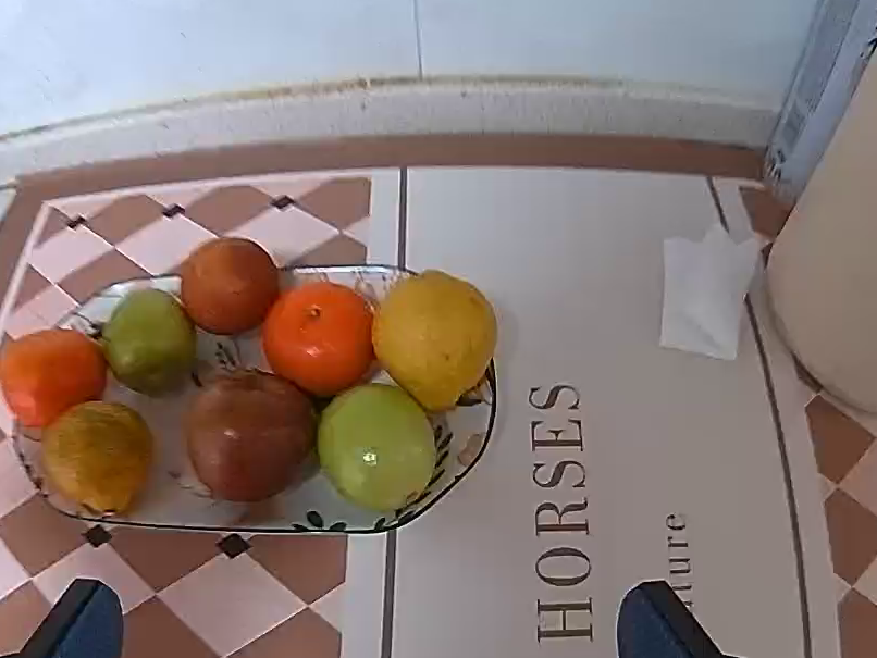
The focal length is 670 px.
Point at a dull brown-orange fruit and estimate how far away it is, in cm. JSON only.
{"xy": [230, 280], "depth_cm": 34.0}
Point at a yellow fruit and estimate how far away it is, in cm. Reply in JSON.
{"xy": [435, 329], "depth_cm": 30.8}
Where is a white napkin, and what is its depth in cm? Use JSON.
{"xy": [707, 274], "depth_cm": 36.1}
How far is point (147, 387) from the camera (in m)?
0.36
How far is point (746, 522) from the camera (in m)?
0.32
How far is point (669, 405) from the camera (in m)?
0.35
